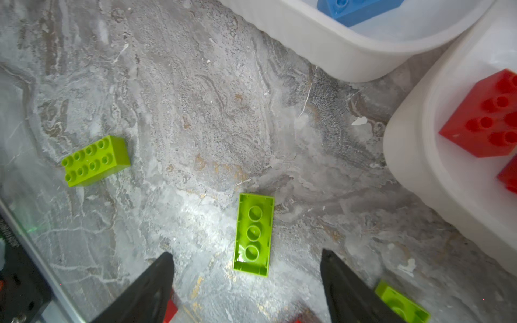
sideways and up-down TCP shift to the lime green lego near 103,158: Left: 150 mm / up: 6 mm.
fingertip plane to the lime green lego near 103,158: 101 mm.
